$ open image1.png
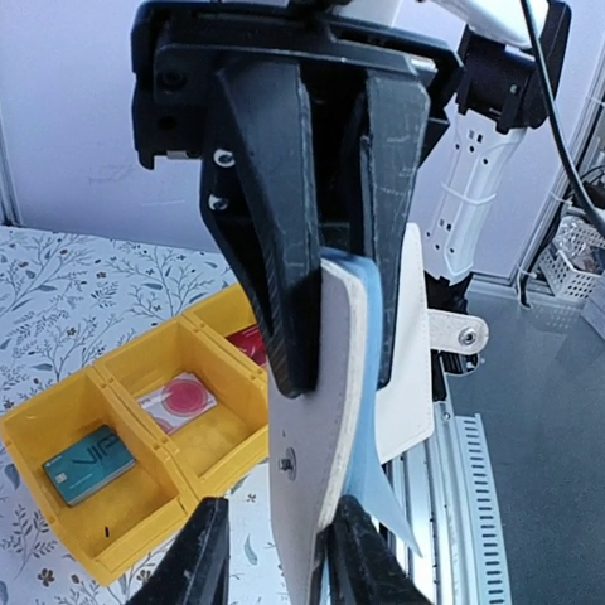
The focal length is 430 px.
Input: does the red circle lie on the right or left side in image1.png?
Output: left
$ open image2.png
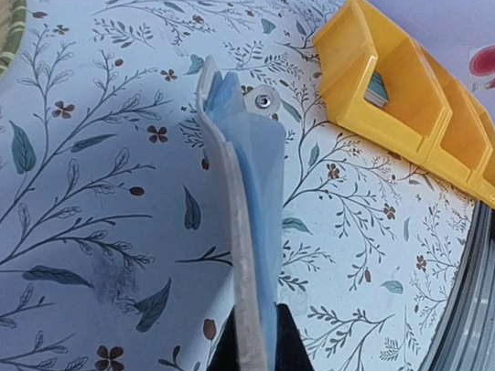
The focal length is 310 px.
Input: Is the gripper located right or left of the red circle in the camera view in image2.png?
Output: left
